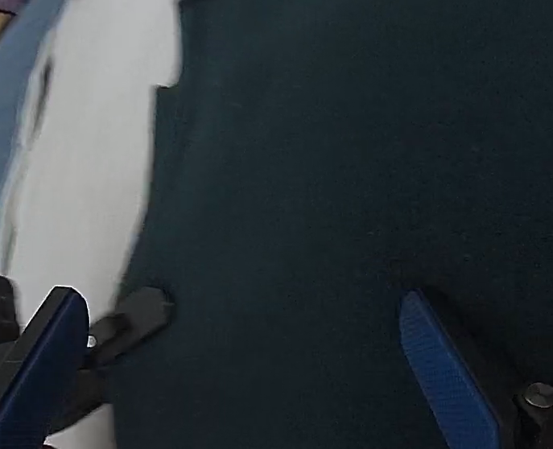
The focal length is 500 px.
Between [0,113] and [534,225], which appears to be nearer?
[534,225]

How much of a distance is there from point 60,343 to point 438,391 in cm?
7.5

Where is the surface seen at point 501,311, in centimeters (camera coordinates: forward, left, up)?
(9.6, -4.6, -1.9)

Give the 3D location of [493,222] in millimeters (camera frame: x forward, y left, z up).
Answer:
(100, -46, 0)

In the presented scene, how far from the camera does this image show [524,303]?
9.2 cm

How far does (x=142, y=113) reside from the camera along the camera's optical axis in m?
0.33

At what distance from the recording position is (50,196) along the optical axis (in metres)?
0.53

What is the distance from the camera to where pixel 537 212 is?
0.09 meters

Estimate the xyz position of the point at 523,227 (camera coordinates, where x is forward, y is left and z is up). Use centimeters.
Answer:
(9.5, -5.1, -0.2)

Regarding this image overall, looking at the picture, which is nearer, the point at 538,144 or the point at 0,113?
the point at 538,144

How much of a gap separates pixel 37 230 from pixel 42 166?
109mm

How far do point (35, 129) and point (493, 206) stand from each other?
0.78m

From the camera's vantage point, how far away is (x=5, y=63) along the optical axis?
808 millimetres

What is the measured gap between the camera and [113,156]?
1.188 ft

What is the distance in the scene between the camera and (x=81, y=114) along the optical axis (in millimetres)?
481

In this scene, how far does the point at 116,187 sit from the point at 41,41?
59.1 cm

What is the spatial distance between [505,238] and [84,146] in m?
0.42

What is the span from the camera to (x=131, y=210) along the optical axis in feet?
1.01

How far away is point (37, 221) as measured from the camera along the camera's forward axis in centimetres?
57.1

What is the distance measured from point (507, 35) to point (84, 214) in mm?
367
